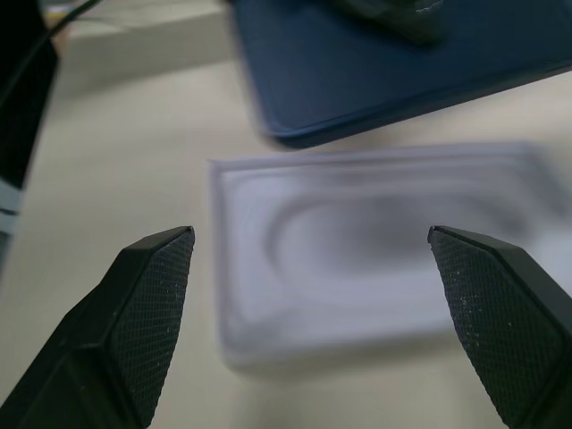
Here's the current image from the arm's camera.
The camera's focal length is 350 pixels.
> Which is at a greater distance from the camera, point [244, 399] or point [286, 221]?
point [286, 221]
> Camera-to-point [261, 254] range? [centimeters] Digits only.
16.8
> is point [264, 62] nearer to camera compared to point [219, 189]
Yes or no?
Yes
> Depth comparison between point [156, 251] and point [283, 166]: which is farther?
point [283, 166]
